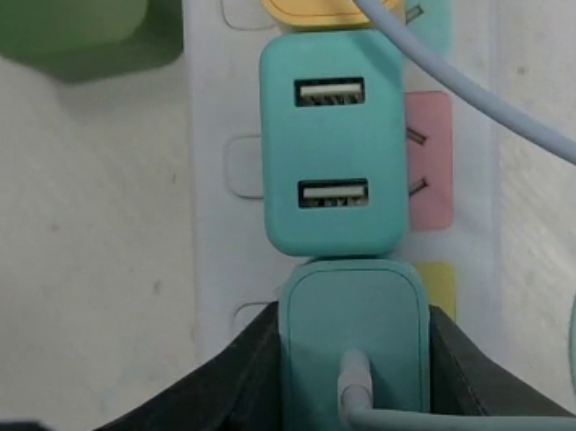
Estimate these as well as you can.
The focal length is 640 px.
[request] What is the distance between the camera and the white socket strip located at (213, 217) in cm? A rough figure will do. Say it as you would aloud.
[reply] Sixteen centimetres
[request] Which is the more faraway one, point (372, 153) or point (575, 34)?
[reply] Point (575, 34)
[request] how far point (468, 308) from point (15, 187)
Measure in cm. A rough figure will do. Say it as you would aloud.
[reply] Fourteen centimetres
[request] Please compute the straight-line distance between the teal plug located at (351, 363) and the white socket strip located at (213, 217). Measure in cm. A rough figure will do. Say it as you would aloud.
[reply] Six centimetres
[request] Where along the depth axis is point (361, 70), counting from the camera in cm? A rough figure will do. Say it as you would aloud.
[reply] Twelve centimetres
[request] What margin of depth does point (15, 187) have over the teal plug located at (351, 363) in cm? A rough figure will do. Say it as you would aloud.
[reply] Nine centimetres
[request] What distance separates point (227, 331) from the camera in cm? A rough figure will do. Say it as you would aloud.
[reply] Sixteen centimetres
